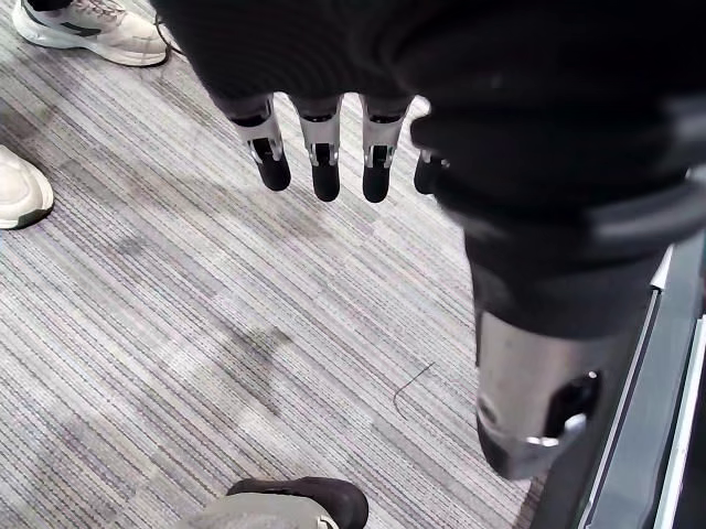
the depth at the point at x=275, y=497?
331 millimetres
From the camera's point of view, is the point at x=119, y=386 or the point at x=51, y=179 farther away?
The point at x=51, y=179
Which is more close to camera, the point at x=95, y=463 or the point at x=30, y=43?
The point at x=95, y=463
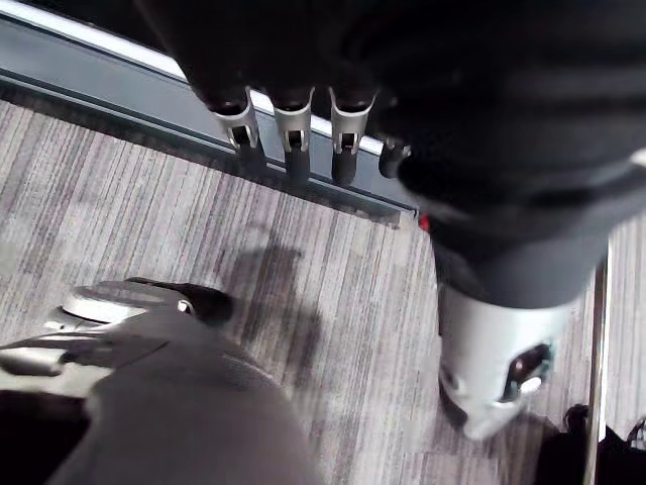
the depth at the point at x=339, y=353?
597 millimetres
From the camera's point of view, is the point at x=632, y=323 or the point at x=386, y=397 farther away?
The point at x=632, y=323
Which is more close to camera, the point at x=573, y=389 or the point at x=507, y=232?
The point at x=507, y=232
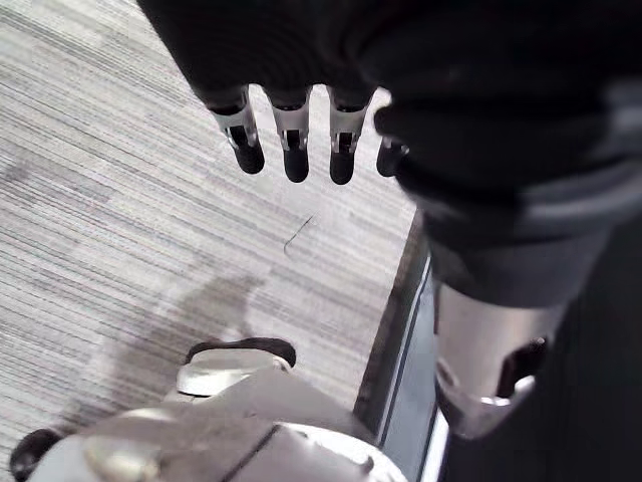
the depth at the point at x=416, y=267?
594 millimetres
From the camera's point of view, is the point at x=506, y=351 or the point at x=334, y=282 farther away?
The point at x=334, y=282
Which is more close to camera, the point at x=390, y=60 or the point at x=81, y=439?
The point at x=390, y=60
